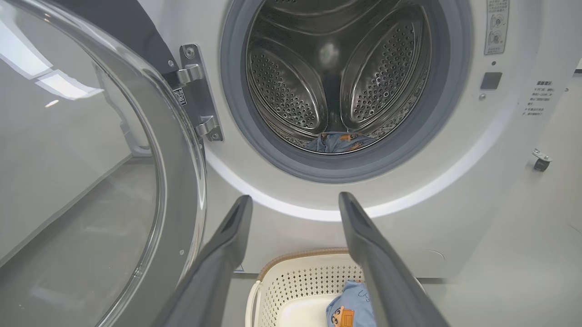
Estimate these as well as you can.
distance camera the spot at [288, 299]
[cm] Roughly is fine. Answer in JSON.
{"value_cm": 49}

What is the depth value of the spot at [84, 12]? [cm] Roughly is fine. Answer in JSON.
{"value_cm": 18}

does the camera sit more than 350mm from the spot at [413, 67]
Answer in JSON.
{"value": true}

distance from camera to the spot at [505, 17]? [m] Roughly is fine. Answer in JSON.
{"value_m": 0.24}

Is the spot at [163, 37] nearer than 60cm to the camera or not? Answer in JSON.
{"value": true}

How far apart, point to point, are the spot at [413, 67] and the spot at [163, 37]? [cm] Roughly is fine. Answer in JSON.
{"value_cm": 58}

